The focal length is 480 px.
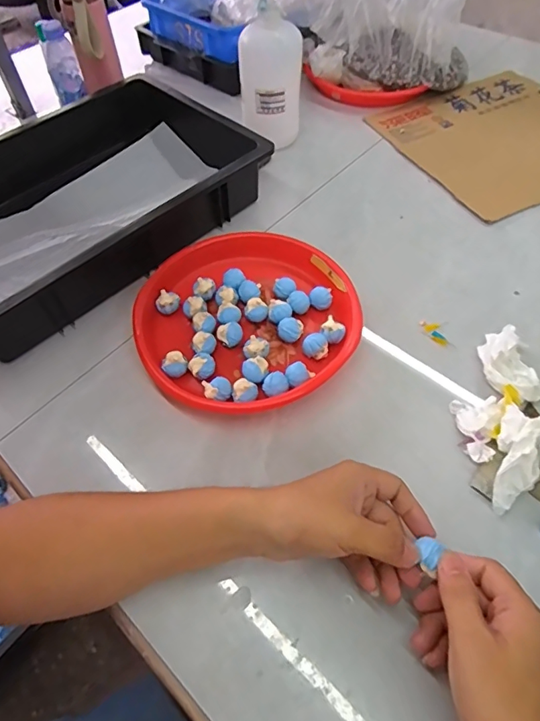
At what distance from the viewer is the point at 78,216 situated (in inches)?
25.51

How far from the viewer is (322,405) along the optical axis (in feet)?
1.707

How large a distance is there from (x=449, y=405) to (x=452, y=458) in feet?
0.179

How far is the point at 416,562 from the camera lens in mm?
384

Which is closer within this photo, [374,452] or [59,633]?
[374,452]

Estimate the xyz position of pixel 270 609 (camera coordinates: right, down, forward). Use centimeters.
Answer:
(-0.1, 20.4, 42.0)

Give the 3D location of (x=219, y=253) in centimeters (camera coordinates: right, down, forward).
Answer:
(-6.6, -13.9, 61.3)

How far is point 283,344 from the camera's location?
55.6 centimetres

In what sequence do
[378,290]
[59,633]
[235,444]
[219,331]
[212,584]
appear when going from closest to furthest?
[212,584] < [235,444] < [219,331] < [378,290] < [59,633]

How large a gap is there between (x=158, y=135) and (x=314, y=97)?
0.990 ft

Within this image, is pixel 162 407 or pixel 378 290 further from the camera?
pixel 378 290

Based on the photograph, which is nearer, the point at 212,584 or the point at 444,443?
the point at 212,584

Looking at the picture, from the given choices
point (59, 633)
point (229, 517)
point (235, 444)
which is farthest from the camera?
point (59, 633)

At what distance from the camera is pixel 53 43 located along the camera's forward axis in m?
0.730

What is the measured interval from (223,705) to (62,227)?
22.17 inches

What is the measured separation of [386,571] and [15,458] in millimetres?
366

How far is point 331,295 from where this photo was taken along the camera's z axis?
57.8 centimetres

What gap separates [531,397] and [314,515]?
283 mm

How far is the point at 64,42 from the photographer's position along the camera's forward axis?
0.733m

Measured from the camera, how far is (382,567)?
398 millimetres

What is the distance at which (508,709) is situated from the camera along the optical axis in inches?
12.27

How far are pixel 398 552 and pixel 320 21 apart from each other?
2.745 ft

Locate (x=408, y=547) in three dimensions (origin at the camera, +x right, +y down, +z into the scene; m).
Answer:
(0.105, 0.141, 0.388)
